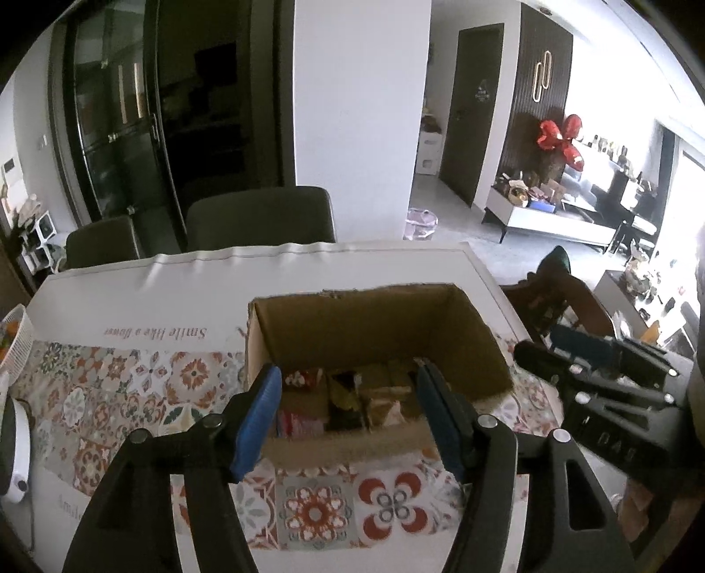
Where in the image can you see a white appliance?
[16,454]

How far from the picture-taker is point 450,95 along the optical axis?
2.449 metres

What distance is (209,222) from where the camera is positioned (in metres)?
0.575

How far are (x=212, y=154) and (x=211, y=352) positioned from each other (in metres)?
1.316

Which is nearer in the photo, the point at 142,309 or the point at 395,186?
the point at 142,309

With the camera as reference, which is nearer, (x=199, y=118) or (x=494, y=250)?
(x=199, y=118)

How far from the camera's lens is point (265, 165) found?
1.291 metres

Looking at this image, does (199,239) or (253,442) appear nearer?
(253,442)

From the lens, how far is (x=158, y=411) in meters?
0.304

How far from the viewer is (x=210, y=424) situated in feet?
0.219

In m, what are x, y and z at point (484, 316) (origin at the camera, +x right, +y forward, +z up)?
(0.256, 0.468, -0.031)

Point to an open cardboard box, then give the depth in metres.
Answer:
(378, 326), 0.321 metres

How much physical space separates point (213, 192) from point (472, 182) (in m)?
2.459

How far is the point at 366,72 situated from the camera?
0.865m

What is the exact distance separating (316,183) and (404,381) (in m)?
1.139

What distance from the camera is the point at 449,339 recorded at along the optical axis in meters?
0.323

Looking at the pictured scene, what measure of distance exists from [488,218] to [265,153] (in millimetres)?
2009

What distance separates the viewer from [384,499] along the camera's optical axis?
25.3cm

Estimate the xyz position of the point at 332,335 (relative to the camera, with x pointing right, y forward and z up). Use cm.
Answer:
(-2.0, 31.6, -4.2)

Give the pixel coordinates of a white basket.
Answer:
[13,334]

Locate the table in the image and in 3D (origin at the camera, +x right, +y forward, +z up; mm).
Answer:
(176, 290), at (-362, 487, 19)
